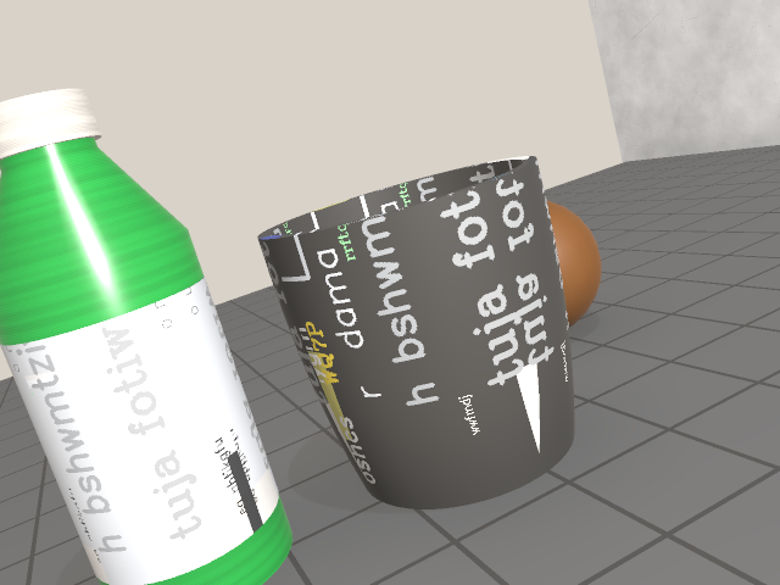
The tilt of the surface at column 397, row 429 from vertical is 7°.
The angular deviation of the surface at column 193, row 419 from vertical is 0°.
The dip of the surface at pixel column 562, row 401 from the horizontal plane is 81°.
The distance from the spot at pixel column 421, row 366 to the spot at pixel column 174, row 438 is 2.7 inches.
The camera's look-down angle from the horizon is 12°.
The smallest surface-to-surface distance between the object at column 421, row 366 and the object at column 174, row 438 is 0.8 inches.
